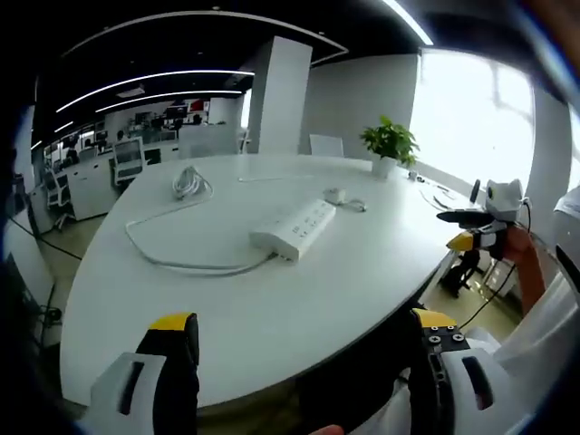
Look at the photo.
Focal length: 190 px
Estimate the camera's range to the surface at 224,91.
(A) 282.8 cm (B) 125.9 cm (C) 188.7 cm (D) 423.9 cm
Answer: D
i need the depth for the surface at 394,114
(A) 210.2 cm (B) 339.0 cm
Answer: A
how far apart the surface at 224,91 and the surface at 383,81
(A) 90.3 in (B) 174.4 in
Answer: B
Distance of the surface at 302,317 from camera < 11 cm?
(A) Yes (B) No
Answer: B
